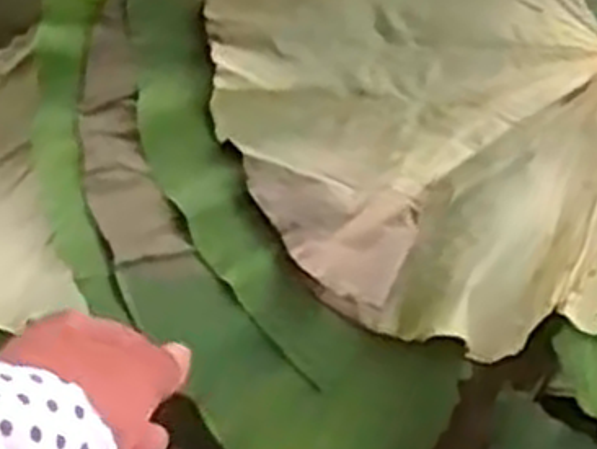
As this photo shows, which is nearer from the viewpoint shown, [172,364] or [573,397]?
[172,364]

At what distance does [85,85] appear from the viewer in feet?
2.586

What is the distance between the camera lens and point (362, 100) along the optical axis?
2.611 ft

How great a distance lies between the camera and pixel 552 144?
80.4cm

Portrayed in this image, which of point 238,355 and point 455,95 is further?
point 455,95

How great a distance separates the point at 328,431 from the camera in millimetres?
741

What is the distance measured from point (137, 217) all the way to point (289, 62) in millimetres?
145

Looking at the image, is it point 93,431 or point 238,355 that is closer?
point 93,431

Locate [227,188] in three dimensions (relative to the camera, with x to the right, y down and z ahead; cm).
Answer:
(-4.4, -2.2, 75.7)

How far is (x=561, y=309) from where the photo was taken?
0.719 m

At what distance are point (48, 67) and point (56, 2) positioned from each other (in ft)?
0.140

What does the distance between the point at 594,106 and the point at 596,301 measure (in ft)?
0.537

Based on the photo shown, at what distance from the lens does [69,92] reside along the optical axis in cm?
79.2

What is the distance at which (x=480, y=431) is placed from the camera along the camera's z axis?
74.3 centimetres

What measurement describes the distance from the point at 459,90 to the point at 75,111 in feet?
0.821

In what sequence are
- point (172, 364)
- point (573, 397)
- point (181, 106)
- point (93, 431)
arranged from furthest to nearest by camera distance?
point (181, 106), point (573, 397), point (172, 364), point (93, 431)

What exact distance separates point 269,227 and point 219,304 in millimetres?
56

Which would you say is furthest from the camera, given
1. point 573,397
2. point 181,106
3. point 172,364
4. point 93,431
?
point 181,106

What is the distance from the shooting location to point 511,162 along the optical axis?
0.793 m

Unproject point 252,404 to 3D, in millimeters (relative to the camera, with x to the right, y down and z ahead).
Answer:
(-28, 109, 740)

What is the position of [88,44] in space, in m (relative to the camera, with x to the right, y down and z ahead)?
(-0.134, -0.115, 0.791)

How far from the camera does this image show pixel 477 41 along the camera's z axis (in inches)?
32.24

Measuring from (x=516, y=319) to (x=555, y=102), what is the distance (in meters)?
0.153
